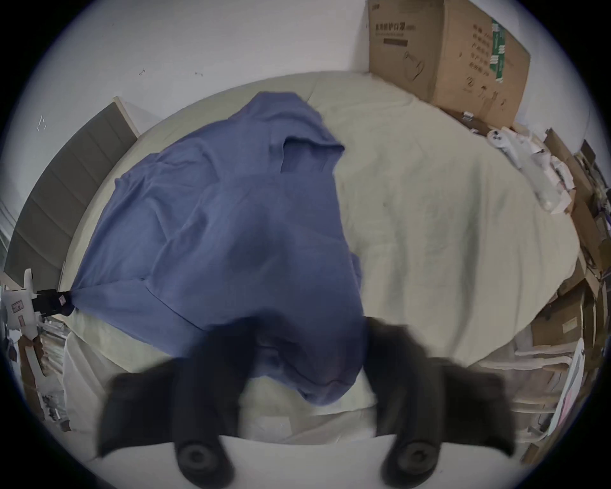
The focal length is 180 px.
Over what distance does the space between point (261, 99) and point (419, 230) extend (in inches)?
17.86

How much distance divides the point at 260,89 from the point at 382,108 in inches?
19.07

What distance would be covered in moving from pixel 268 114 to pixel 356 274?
1.198 feet

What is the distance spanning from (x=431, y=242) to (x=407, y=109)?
1.294ft

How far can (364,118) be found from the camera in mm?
291

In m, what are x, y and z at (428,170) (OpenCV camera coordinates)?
(0.175, -0.106, 0.206)

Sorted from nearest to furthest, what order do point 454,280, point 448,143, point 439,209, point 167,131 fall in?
1. point 454,280
2. point 439,209
3. point 448,143
4. point 167,131

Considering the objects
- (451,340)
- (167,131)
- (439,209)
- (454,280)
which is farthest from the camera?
(167,131)

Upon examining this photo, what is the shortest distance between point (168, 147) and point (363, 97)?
54.5 centimetres

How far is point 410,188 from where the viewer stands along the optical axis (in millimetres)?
192

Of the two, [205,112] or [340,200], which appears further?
[205,112]

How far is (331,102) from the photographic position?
1.137ft

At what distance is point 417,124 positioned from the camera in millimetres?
280

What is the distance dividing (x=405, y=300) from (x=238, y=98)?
74.6cm

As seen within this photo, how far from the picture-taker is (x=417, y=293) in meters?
0.134

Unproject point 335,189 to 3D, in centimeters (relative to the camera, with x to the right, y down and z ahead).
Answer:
(3.5, -6.3, 20.1)

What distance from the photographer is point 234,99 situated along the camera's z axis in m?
0.488

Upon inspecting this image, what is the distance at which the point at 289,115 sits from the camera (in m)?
0.312

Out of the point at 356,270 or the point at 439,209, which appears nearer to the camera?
the point at 356,270

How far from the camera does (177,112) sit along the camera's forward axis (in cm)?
65.7

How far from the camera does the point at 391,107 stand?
0.324m

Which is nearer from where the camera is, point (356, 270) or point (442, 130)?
point (356, 270)

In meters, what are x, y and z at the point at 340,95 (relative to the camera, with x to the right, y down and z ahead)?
(0.098, -0.412, 0.380)
